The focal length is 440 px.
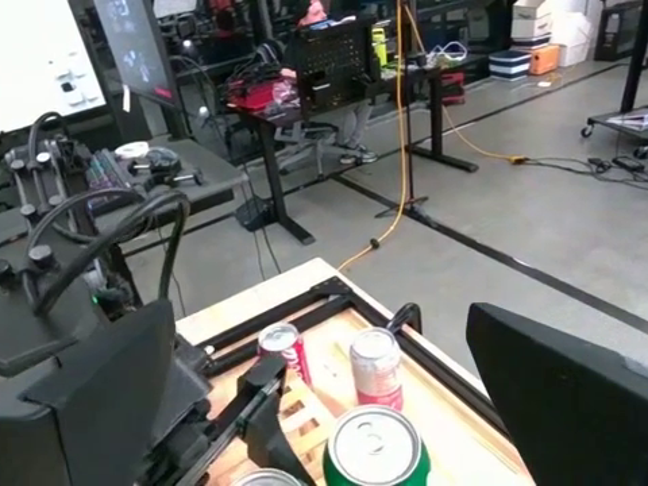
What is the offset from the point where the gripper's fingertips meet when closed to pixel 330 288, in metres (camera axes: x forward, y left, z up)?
(0.731, -0.008, -0.068)

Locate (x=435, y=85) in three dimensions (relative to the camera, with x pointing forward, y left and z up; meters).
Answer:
(3.141, -0.778, 1.108)

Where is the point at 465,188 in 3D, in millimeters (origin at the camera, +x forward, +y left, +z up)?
(2990, -932, 364)

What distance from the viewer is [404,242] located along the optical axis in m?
2.52

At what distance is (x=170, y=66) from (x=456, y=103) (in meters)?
4.10

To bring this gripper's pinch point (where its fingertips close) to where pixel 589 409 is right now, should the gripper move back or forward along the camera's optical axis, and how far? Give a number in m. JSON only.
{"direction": "back", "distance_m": 0.036}

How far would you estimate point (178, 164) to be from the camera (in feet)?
3.82

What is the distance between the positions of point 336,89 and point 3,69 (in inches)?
77.70

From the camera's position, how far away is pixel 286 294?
2.832ft

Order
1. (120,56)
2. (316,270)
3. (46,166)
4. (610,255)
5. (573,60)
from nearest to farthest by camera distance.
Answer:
(46,166) → (316,270) → (120,56) → (610,255) → (573,60)

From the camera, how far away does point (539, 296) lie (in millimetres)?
2022

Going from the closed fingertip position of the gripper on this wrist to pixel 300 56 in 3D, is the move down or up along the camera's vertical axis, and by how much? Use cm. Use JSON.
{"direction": "up", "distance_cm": 95.0}

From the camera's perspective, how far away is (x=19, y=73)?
8.123 ft

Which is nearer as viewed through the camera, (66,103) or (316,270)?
(316,270)

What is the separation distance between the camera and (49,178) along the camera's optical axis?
38.2 centimetres

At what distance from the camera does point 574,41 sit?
4868mm

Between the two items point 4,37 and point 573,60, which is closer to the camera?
point 4,37

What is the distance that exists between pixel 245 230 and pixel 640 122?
8.876 feet

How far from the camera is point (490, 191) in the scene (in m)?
2.93

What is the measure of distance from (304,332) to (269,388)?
0.47m

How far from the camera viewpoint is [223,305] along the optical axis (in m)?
0.86

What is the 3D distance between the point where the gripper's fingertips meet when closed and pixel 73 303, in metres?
0.19

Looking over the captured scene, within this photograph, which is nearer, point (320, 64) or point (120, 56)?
point (120, 56)

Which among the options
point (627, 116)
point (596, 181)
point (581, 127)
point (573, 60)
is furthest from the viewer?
point (573, 60)

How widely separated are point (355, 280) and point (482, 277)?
0.61m

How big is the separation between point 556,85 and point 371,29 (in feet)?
10.42

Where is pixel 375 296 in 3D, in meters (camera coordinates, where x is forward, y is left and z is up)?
(2.153, -0.248, -0.259)
